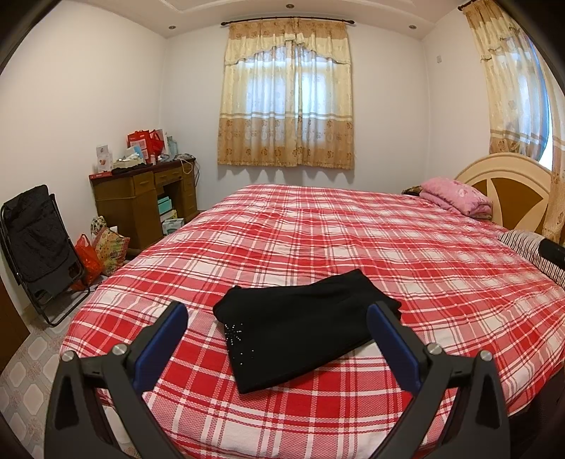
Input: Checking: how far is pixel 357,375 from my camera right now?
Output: About 0.244 meters.
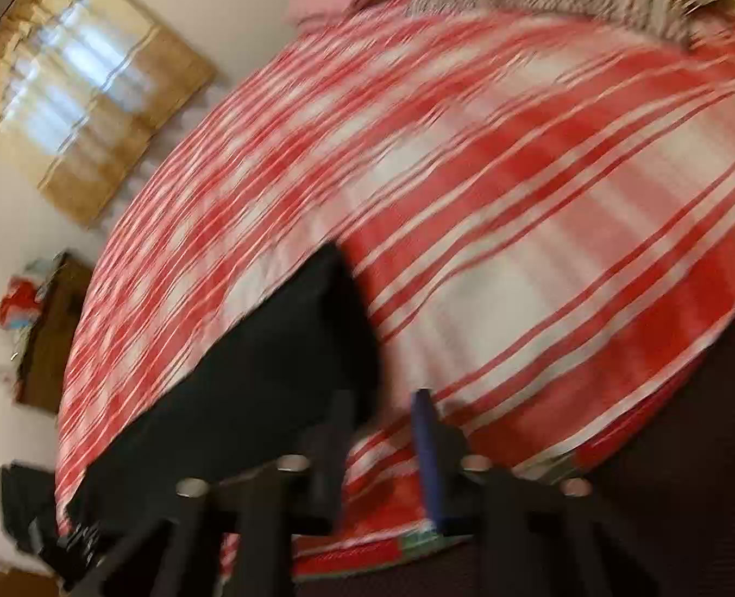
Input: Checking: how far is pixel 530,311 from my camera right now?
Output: About 0.142 meters.
